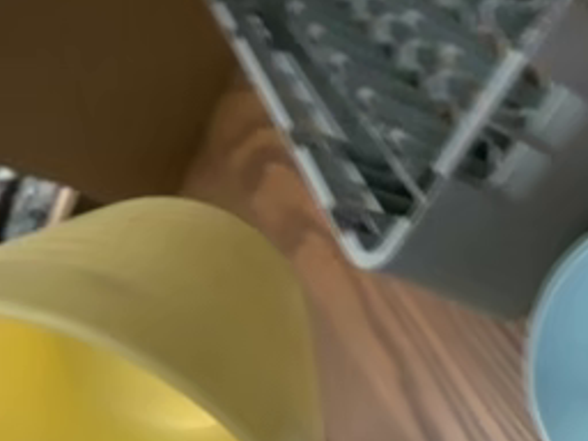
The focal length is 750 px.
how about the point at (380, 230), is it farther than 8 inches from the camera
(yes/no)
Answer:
yes
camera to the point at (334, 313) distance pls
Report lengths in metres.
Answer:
0.580 metres
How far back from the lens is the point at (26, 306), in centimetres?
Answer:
7.7 centimetres
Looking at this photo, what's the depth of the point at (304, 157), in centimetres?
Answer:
47.1 centimetres
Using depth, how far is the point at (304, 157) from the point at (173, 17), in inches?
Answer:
19.1 inches
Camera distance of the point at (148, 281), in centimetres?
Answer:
9.8 centimetres
